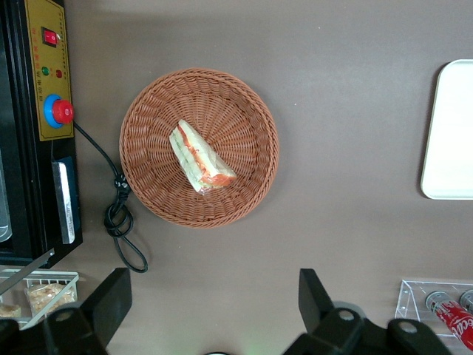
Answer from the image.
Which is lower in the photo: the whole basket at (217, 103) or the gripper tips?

the gripper tips

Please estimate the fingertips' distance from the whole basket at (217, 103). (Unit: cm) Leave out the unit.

42.5

